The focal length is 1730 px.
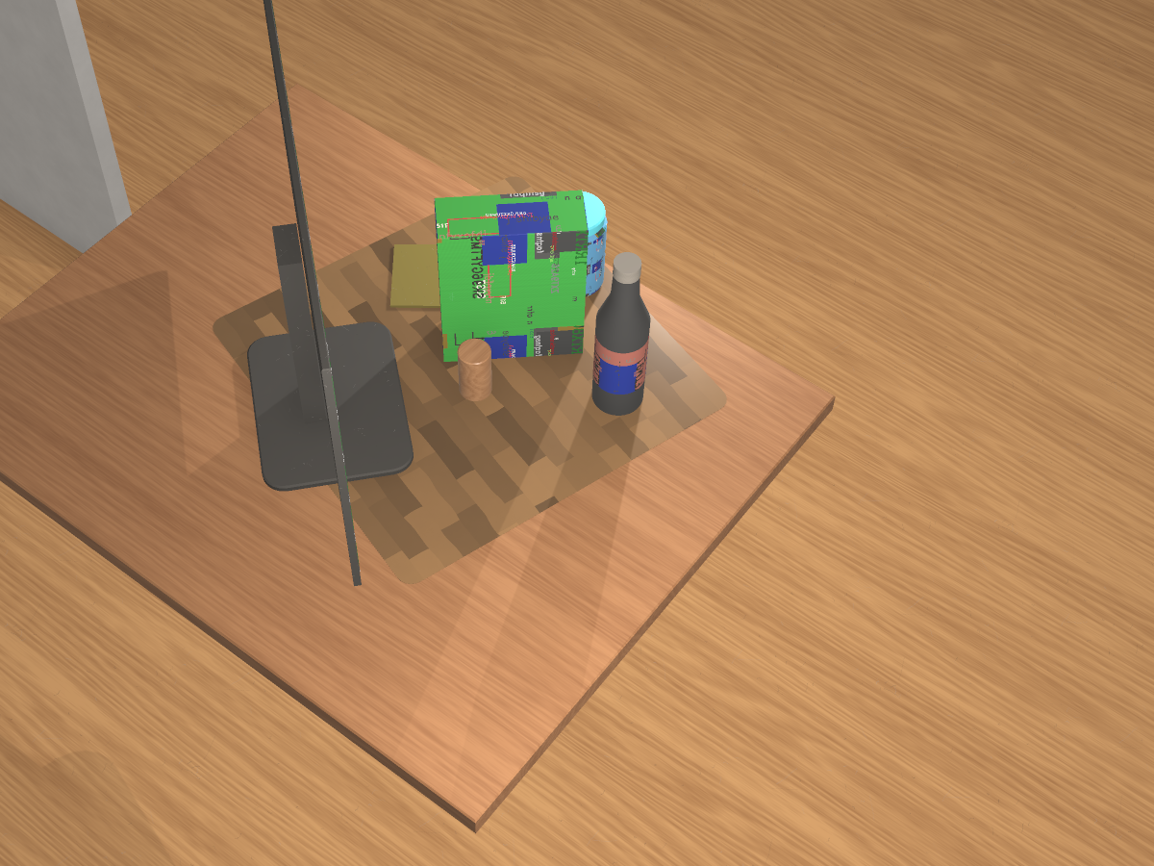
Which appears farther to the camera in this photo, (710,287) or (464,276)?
(710,287)

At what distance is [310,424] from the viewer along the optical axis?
1.969 metres

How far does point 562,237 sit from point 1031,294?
152.7cm

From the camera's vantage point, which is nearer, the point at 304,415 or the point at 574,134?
the point at 304,415

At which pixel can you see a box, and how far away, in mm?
(513, 272), 1923 mm

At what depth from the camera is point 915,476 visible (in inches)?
114.67

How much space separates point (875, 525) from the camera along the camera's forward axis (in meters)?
2.853

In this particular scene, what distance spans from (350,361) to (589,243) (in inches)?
12.22

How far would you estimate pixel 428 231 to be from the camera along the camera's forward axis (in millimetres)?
2161

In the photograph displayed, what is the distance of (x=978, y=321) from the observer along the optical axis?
3116 mm

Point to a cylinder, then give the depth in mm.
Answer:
[474,369], 1958 mm

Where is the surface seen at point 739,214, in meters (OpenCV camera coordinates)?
(0.304, -0.411, 3.255)

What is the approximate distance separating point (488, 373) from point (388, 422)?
0.416 feet

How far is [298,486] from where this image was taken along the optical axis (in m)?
1.922

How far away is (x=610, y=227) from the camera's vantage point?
3.226 meters

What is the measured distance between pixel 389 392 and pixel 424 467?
0.353 feet

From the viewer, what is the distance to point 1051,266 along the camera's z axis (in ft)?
10.496

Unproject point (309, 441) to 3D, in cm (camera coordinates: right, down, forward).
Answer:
(-30.2, 0.9, 195.6)

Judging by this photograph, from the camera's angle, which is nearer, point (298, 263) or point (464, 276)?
point (298, 263)
